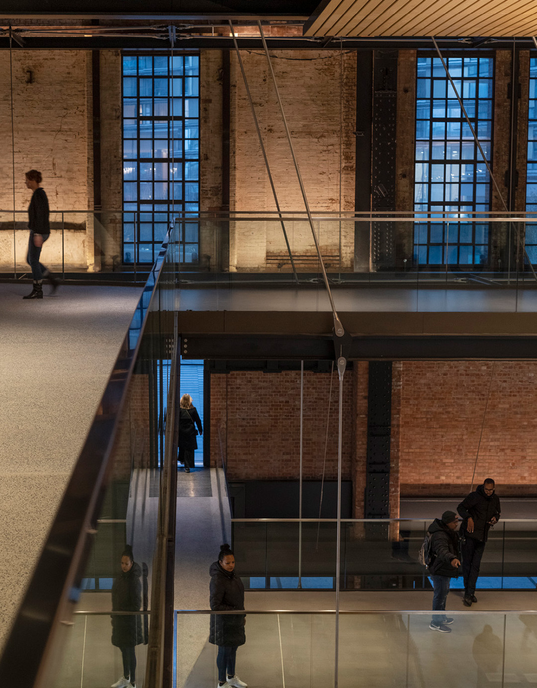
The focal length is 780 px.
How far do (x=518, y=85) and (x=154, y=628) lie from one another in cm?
1515

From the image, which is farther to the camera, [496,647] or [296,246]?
[296,246]

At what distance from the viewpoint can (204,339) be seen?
31.4ft

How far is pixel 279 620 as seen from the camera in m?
6.56

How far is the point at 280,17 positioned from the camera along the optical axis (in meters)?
7.37

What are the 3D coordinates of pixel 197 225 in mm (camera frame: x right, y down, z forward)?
(-921, -1535, 10102)

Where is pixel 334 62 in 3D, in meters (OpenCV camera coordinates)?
(1.25, -5.33, 14.81)

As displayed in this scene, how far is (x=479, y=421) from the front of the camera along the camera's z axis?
50.6 feet

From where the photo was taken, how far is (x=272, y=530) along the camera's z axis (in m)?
10.7

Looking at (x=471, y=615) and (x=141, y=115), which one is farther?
(x=141, y=115)

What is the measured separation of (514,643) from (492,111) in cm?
1155

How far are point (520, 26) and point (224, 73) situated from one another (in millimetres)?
7427

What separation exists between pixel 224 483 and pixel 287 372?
2.49 m

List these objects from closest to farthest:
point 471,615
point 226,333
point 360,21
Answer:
1. point 471,615
2. point 360,21
3. point 226,333

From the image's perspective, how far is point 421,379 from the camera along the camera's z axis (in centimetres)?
1527

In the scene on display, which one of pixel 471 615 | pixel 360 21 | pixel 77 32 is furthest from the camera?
pixel 77 32

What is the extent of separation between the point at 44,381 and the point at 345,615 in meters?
3.43

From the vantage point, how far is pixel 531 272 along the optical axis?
33.1 ft

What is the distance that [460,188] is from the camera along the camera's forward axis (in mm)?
15664

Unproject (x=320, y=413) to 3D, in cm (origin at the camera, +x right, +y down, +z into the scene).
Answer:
(101, 134, 1516)

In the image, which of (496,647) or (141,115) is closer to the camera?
(496,647)

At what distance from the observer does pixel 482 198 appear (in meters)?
15.7

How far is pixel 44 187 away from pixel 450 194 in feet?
26.1
